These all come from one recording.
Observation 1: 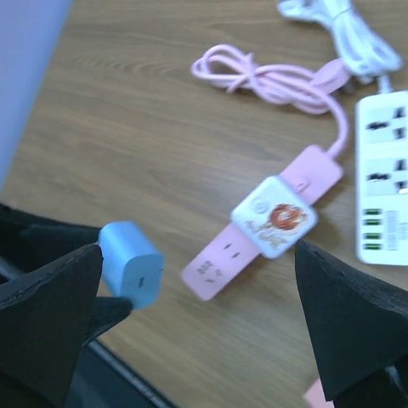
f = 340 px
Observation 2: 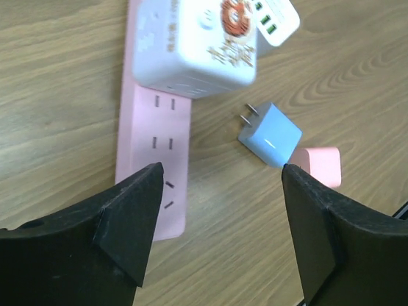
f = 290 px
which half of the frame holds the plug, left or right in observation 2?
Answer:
right
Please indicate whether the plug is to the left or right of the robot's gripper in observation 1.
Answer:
left
